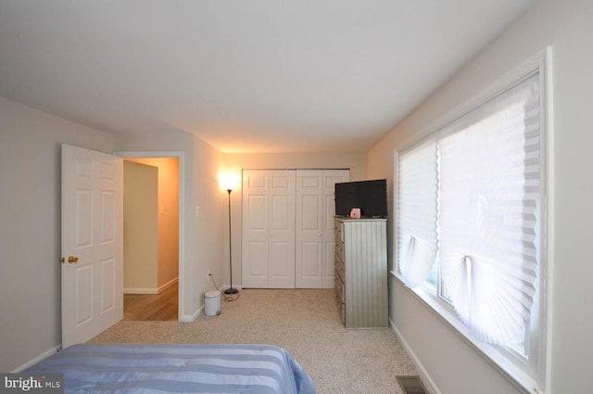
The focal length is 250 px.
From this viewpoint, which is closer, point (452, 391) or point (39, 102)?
point (452, 391)

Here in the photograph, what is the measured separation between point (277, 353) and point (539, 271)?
144cm

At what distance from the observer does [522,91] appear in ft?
3.96

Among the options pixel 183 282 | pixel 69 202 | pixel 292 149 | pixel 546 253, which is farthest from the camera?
pixel 292 149

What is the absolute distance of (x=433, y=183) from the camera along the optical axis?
2115 millimetres

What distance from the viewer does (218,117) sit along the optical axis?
2592 mm

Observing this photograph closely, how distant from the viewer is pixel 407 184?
2660 mm

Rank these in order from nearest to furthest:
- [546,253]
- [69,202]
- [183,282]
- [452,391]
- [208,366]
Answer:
[546,253], [208,366], [452,391], [69,202], [183,282]

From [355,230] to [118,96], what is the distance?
277 centimetres

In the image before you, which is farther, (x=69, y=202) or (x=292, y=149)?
(x=292, y=149)

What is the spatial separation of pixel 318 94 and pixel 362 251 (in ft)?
6.41

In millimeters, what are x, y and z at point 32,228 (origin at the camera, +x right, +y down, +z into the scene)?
(-2475, 296, 2312)

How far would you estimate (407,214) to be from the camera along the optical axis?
8.73 feet

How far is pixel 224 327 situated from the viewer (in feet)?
10.0

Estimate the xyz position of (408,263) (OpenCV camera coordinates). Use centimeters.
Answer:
(111, 66, 245)

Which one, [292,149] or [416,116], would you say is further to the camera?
[292,149]

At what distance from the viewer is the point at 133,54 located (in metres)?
1.49

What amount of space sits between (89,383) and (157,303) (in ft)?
9.66

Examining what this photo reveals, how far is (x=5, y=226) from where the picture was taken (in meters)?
2.09

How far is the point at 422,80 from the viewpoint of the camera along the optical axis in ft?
5.95

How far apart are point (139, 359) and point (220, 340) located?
1457 mm

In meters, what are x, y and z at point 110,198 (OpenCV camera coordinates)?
(-2.34, 0.02, 3.11)

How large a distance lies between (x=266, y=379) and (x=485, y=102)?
198 cm
